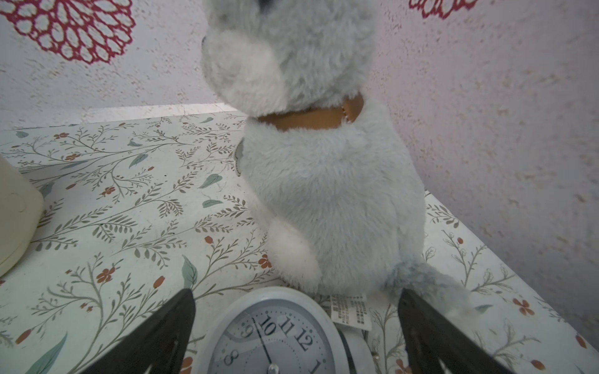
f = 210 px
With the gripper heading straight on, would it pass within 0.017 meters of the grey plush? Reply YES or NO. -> NO
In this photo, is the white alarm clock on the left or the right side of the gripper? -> left
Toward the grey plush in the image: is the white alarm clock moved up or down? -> up
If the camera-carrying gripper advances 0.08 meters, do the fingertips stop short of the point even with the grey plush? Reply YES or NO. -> NO
